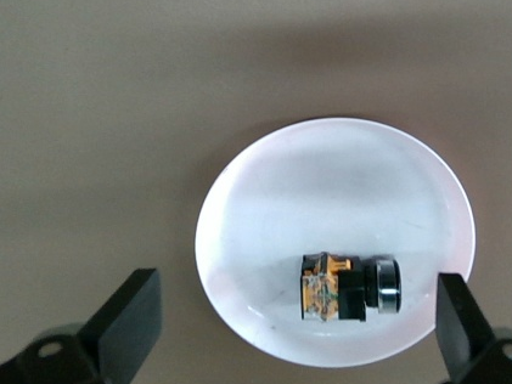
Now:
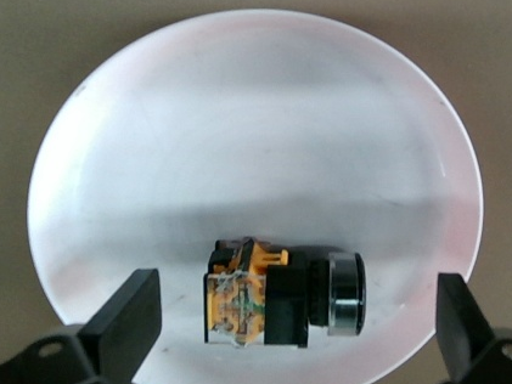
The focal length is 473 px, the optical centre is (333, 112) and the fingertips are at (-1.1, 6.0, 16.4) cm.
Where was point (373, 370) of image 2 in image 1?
[409, 338]
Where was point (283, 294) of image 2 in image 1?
[349, 287]
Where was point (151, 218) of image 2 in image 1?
[262, 242]
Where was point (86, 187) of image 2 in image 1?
[224, 225]
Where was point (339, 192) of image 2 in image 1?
[382, 221]
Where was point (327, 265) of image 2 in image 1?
[375, 268]
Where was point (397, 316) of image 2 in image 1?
[423, 302]
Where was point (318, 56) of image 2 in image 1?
[362, 138]
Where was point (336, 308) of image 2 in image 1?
[382, 295]
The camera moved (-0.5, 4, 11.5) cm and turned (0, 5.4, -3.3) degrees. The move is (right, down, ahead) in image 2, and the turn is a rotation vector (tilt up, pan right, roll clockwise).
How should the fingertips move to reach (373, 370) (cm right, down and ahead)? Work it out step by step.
In image 1: (409, 338)
Lens distortion: small
With the camera's turn undone = (409, 338) rotated by (0, -5.4, 3.3) degrees = (351, 339)
Shift in y = 339 − 370 = -31 px
Pixels from centre = 339 − 112 = 227 px
Depth = (focal length × move down − pixels from centre × move ahead) / shift = (473 × 4 − 227 × 11.5) / (-31) = (1892 − 2610.5) / (-31) = -718.5 / (-31) = 23.2 cm
Right of the camera ≈ 2.0 cm
Down from the camera ≈ 12.8 cm
Offset = (right, down, depth) − fingertips = (2.0, 12.8, 23.2) − (-1.1, 6.0, 16.4) = (3.1, 6.8, 6.8) cm
Between the fingers? no
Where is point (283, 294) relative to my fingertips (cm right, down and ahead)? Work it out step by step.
In image 1: (349, 287)
Lens distortion: small
With the camera's turn undone = (349, 287) rotated by (0, -5.4, 3.3) degrees = (294, 287)
Shift in x = 294 − 283 = 11 px
Pixels from centre = 294 − 333 = -39 px
Depth = (focal length × move right − pixels from centre × move ahead) / shift = (473 × (-0.5) − (-39) × 11.5) / 11 = (-236.5 − (-448.5)) / 11 = 212 / 11 = 19.3 cm
Right of the camera = (x − centre x) × depth / focal length = (283 − 333) × 19.3 / 473 = -2.0 cm
Down from the camera = (y − centre y) × depth / focal length = (294 − 112) × 19.3 / 473 = 7.4 cm
Offset = (right, down, depth) − fingertips = (-2.0, 7.4, 19.3) − (-1.1, 6.0, 16.4) = (-0.9, 1.4, 2.9) cm
Between the fingers? no
